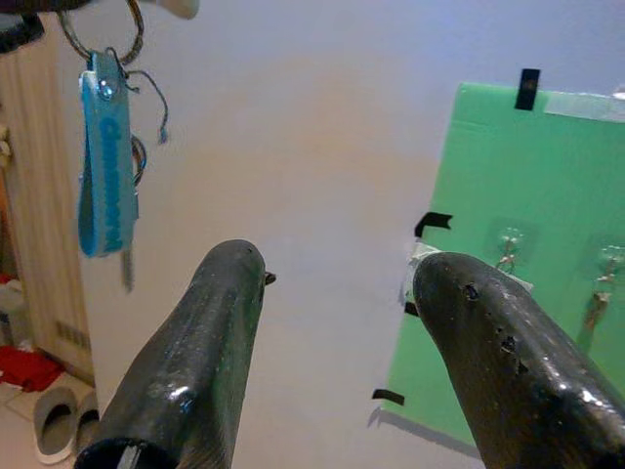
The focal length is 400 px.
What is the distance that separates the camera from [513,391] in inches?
2.46

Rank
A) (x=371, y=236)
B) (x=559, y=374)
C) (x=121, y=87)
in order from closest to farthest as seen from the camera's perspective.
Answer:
(x=559, y=374), (x=121, y=87), (x=371, y=236)

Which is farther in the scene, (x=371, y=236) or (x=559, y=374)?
(x=371, y=236)

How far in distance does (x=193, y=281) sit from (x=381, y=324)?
49.5 cm

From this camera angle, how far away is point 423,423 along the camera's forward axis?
554 mm

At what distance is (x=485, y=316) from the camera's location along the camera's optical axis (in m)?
0.070

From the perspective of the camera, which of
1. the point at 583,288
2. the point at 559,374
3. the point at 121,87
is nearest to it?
the point at 559,374

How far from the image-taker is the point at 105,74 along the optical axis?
145 mm

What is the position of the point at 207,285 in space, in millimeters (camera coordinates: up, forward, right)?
(-11, 74, -19)

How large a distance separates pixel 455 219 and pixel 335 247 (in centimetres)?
16.4

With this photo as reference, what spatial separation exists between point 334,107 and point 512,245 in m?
0.265

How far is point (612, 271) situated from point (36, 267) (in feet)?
4.195

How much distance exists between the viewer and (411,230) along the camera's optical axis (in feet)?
1.601

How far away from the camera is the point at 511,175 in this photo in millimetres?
424

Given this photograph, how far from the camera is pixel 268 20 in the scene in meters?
0.500

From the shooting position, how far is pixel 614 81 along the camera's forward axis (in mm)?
370

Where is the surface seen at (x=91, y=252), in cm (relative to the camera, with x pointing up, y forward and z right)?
(-0.9, 15.5, -8.6)

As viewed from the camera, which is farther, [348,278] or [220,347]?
[348,278]

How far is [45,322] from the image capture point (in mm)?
1149

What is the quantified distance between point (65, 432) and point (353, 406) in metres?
0.836

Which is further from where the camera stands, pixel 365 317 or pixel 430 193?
pixel 365 317

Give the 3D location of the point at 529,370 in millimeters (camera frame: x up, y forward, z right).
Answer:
(-22, 60, 33)

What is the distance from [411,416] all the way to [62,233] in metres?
0.935
